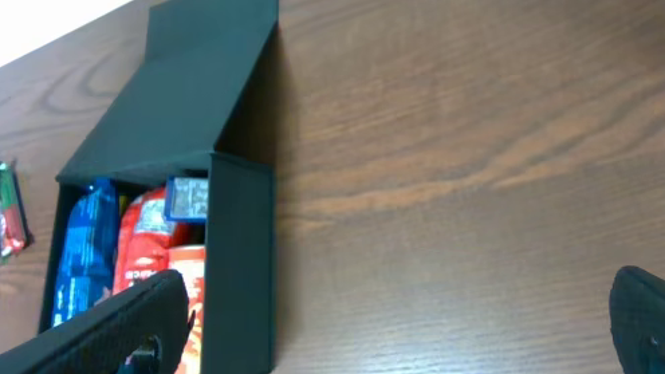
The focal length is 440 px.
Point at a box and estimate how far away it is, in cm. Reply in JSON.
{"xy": [150, 142], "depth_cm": 39.3}
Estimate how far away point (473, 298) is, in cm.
32.1
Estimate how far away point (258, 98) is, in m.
0.449
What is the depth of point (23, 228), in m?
0.553
